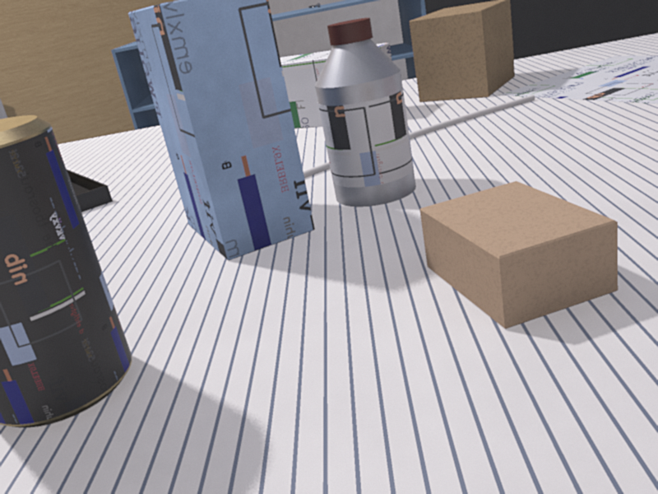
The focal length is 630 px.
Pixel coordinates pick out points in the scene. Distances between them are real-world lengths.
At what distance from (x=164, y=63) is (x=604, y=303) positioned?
0.919 feet

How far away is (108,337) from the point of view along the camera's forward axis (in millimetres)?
280

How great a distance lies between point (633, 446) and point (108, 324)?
212mm

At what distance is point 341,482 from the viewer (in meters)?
0.21

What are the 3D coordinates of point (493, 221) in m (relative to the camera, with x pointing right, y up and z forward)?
(0.077, 0.012, 0.296)

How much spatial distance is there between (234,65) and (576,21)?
206.9 cm

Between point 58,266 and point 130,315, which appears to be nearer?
point 58,266

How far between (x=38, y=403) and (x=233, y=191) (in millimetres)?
176

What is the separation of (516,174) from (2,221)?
0.34 m

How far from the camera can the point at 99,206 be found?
1.930 ft

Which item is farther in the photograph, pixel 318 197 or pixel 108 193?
pixel 108 193

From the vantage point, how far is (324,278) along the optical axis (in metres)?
0.35

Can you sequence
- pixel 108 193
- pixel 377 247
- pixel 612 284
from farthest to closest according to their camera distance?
1. pixel 108 193
2. pixel 377 247
3. pixel 612 284

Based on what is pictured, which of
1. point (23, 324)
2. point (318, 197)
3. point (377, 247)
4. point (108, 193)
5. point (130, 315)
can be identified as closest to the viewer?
point (23, 324)

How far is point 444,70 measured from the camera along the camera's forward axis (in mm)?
732

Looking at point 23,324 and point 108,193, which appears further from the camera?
point 108,193

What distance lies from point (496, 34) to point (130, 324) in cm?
56.9

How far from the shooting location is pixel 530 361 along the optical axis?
0.25 m

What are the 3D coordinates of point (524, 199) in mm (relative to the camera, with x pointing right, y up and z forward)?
(97, 24, 315)

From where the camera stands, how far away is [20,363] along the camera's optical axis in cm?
25.5

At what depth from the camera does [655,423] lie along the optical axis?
207mm

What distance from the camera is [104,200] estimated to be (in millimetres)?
591

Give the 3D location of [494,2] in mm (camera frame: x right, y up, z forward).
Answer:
(199, 294, 758)
